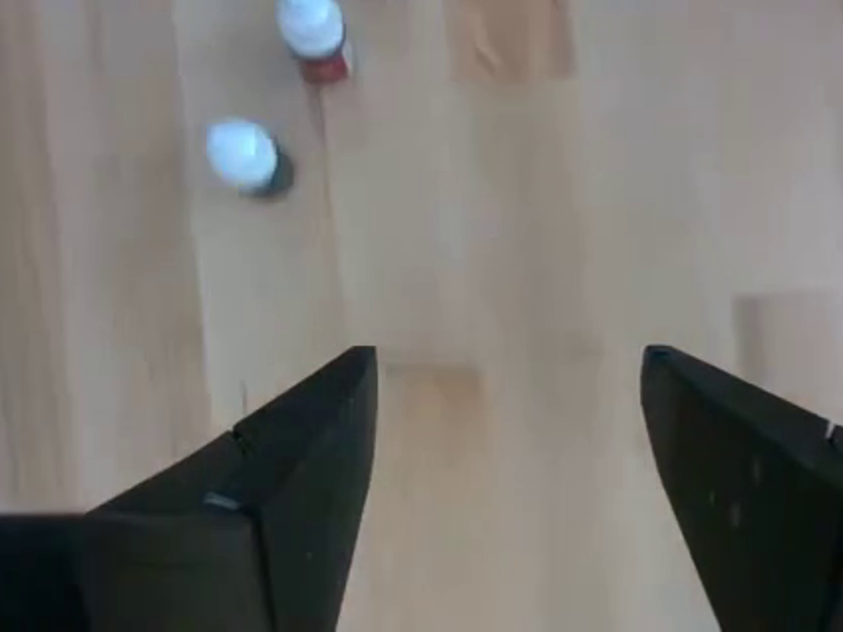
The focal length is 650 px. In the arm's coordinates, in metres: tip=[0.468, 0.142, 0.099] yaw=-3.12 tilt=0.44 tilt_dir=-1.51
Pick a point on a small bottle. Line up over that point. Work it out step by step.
Small bottle: at (313, 26)
Going straight down, the gripper lands at: (504, 355)
Offset right in the image ≈ -0.054 m
Offset up in the image ≈ 0.092 m
Image right, in the arm's axes = (cos(yaw), sin(yaw)) = (cos(-3.12), sin(-3.12)) = (-1.000, -0.022)
Image up, in the arm's axes = (-sin(yaw), cos(yaw)) = (0.022, -1.000)
Move = offset right × image right + offset up × image up = -0.054 × (-1.000, -0.022) + 0.092 × (0.022, -1.000) = (0.056, -0.091) m
Goal = tip + move = (0.468, 0.142) + (0.056, -0.091) = (0.524, 0.051) m
Distance to move = √(0.056² + (-0.091)²) = 0.107 m
Already lined up (within 0.02 m)? 0.107 ≥ 0.02, so no
